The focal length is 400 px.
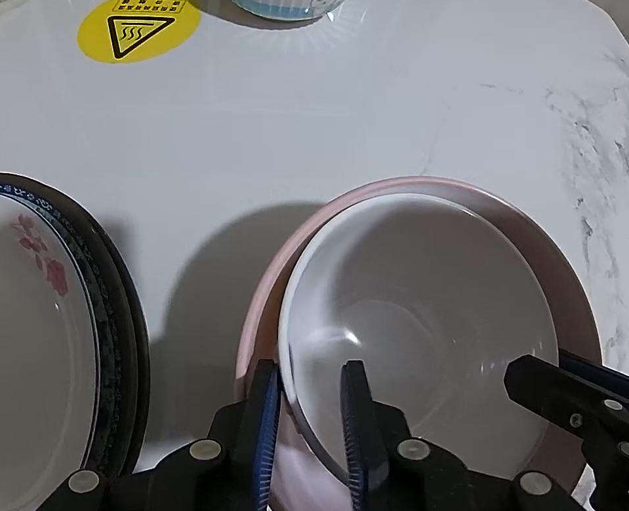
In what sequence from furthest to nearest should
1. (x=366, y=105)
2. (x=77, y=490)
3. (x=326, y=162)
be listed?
(x=366, y=105)
(x=326, y=162)
(x=77, y=490)

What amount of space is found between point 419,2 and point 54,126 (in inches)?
13.19

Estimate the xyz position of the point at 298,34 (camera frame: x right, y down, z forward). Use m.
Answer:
(-0.012, -0.169, 0.275)

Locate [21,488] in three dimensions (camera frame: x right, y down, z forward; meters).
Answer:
(-0.146, 0.114, 0.136)

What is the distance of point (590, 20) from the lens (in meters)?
0.449

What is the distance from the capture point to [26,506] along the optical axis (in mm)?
131

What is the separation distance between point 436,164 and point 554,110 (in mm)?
176

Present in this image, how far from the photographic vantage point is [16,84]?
0.706 feet

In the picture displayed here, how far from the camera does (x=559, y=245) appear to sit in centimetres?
26.2

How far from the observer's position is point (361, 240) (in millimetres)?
144

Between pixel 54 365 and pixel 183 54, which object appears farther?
pixel 183 54

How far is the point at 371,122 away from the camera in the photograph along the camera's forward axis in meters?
0.258

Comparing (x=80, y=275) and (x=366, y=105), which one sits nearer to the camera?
(x=80, y=275)

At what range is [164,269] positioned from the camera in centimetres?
19.9

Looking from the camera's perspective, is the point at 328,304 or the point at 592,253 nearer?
the point at 328,304

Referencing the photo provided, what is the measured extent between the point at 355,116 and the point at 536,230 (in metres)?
0.148

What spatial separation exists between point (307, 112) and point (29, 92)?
0.200 meters

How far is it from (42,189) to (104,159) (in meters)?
0.048

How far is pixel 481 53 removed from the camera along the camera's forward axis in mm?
319

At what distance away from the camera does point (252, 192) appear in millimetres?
223

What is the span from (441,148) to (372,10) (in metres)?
0.152

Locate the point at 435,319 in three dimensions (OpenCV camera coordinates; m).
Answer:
(0.054, 0.028, 0.173)

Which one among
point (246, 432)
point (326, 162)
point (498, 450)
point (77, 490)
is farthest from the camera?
point (326, 162)
